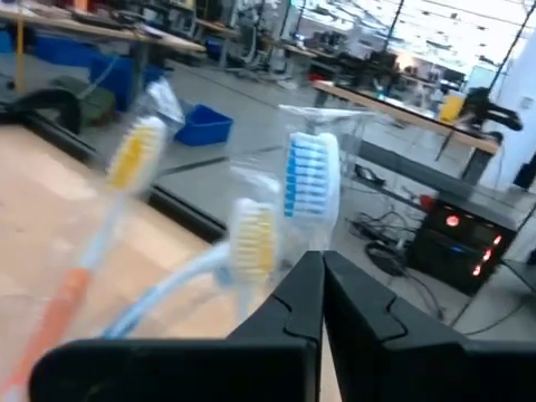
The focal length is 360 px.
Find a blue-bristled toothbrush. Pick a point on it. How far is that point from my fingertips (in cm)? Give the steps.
Where the fingertips would meet: at (320, 263), depth ≈ 10.9 cm
Blue-bristled toothbrush: at (312, 193), depth ≈ 12.0 cm
Ahead = object depth − fingertip depth = 12.0 − 10.9 = 1.1 cm
Right of the fingertips ≈ -0.2 cm
Down from the fingertips ≈ -2.1 cm
Straight-line distance = √(ahead² + right² + down²) = √(1.1² + (-0.2)² + (-2.1)²) = 2.4 cm
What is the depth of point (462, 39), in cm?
424.9
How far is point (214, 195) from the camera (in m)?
2.27
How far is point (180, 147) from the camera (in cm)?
278.2
